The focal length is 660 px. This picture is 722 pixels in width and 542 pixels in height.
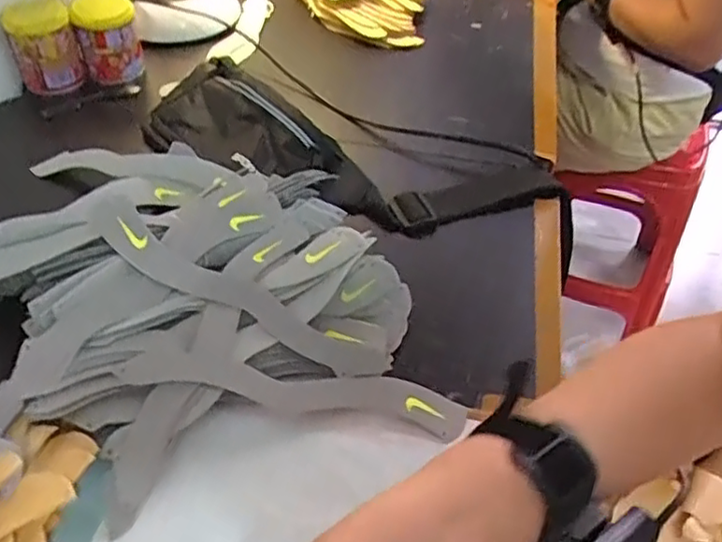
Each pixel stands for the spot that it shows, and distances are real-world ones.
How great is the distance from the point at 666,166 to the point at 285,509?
108.7 cm

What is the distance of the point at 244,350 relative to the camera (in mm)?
455

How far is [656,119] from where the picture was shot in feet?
3.723

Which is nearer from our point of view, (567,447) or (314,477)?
(567,447)

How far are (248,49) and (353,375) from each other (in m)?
0.542

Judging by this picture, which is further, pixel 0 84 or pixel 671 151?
pixel 671 151

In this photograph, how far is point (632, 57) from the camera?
42.90 inches

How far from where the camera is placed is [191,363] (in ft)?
1.449

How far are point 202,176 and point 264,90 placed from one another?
14.9cm

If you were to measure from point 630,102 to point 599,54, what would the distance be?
0.367ft

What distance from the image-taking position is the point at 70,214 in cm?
49.2

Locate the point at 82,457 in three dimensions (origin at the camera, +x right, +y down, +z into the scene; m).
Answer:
(-0.167, 0.112, 0.398)

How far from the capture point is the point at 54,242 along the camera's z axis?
1.535ft

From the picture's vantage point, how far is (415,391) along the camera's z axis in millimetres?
464

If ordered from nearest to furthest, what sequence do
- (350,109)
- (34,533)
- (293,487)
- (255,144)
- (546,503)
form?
(546,503), (34,533), (293,487), (255,144), (350,109)

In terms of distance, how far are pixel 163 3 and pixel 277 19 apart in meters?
0.199

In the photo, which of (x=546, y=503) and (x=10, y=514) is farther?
(x=10, y=514)

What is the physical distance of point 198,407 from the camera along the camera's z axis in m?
0.429

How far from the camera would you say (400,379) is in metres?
0.466

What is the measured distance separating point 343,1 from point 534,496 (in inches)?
31.93

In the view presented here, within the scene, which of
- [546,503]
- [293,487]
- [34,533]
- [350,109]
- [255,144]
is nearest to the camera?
[546,503]

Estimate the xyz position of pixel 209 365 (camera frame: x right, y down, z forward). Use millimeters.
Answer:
(-101, 63, 443)

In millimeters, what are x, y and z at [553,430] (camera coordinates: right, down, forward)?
(94, 78, 323)
